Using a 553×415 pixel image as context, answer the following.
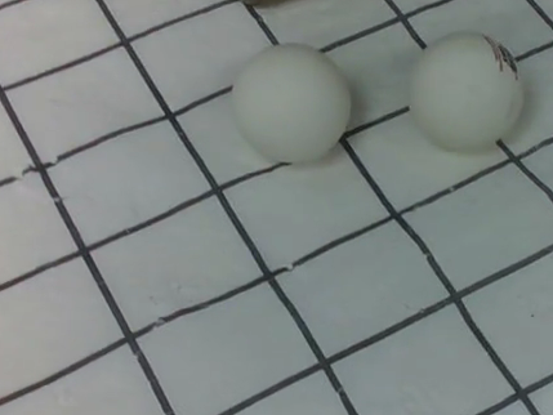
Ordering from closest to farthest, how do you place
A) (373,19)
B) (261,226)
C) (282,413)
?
(282,413)
(261,226)
(373,19)

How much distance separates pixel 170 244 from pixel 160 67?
3.18 inches

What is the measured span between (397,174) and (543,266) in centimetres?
6.3

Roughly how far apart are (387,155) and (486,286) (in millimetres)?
65

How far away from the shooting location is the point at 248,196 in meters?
0.409

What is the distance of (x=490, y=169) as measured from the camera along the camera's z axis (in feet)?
1.332

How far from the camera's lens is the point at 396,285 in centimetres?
38.2

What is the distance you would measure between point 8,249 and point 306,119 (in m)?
0.108

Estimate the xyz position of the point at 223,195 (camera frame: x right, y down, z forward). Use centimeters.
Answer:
(-1.8, -0.4, 41.0)

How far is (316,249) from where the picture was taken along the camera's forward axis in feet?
1.290

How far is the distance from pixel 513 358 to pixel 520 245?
0.044 m

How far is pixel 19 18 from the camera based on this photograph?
18.48 inches

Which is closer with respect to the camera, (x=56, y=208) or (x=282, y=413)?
(x=282, y=413)

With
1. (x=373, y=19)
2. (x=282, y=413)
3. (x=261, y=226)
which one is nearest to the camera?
(x=282, y=413)

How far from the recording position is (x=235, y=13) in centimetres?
46.2

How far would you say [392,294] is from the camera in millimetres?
380

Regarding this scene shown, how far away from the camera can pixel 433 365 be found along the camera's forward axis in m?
0.363

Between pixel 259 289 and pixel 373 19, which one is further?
pixel 373 19

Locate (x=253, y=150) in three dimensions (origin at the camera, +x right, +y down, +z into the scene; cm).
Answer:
(-0.8, -2.0, 42.2)

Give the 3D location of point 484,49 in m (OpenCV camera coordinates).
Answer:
(0.069, -0.053, 0.388)

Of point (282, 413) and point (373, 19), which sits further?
point (373, 19)

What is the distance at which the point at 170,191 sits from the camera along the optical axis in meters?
0.414

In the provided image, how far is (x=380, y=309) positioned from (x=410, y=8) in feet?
0.451
